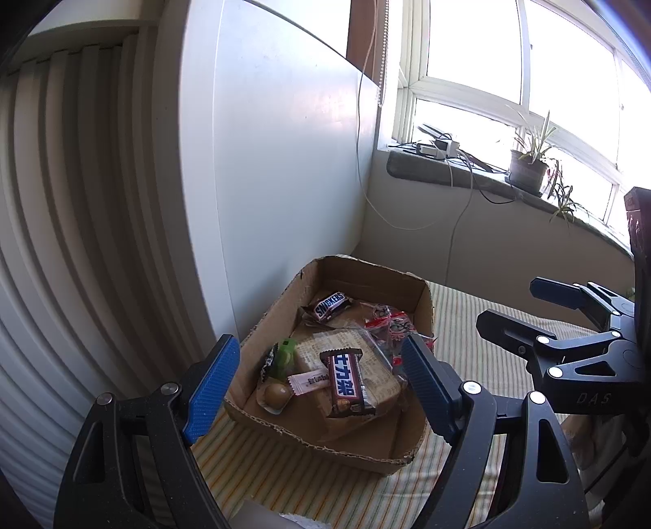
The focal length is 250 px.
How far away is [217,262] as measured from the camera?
21.8 centimetres

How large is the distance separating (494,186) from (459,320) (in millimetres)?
474

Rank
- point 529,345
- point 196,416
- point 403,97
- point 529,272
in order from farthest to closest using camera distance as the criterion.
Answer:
point 403,97 → point 529,272 → point 529,345 → point 196,416

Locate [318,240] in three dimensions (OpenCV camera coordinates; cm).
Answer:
(-0.3, -5.6, 47.4)

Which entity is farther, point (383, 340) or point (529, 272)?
point (529, 272)

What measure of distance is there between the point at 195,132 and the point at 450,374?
20.6 cm

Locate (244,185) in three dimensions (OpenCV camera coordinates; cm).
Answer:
(-7.4, -8.3, 22.9)

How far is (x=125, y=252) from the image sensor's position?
23.0 cm

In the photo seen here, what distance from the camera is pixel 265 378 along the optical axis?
235mm

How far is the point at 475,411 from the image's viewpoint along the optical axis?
2.18 inches

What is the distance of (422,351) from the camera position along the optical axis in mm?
92

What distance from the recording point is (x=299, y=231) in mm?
384

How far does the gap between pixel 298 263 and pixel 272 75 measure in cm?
28.8

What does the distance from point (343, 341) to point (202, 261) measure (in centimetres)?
16.0

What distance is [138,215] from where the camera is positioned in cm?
19.8

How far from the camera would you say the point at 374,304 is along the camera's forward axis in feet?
1.197

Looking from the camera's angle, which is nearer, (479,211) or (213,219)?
(213,219)

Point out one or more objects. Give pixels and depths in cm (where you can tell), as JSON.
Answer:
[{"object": "large flat packet", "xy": [366, 368]}, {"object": "ribbed radiator-like wall", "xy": [61, 244]}, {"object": "small pink-white sweet", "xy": [311, 381], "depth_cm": 20.9}, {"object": "cardboard box", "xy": [423, 303], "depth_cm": 31.4}, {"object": "red-trimmed clear bag", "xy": [387, 326]}, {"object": "green packet", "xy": [283, 356], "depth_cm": 24.4}]
